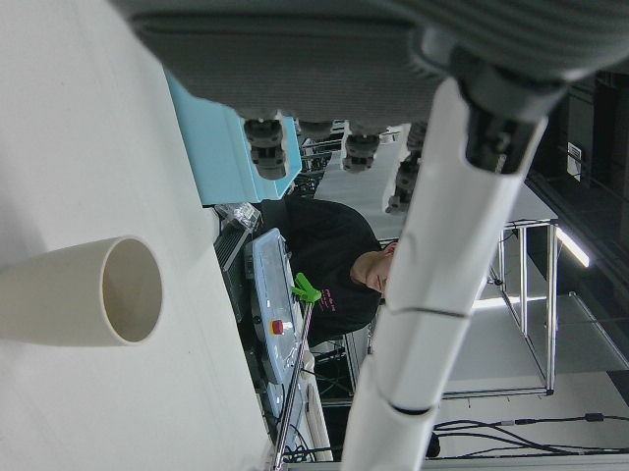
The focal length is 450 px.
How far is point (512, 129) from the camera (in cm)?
7.2
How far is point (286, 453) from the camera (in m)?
0.871
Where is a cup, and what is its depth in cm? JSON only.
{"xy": [92, 293], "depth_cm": 28.7}
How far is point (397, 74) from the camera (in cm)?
8.1
